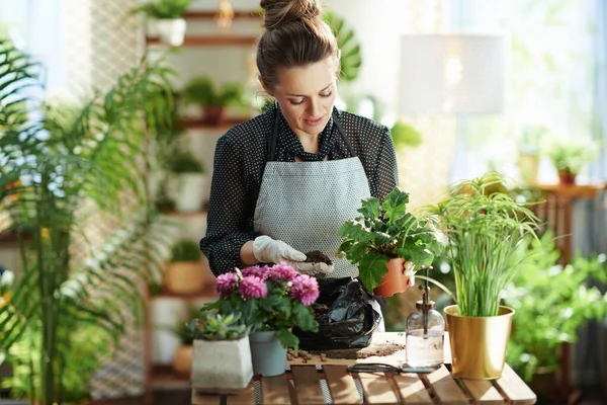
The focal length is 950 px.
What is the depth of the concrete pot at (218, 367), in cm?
183.0
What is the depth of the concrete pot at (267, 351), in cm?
193.4
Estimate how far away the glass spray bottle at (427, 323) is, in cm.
202.3
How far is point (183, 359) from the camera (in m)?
5.084
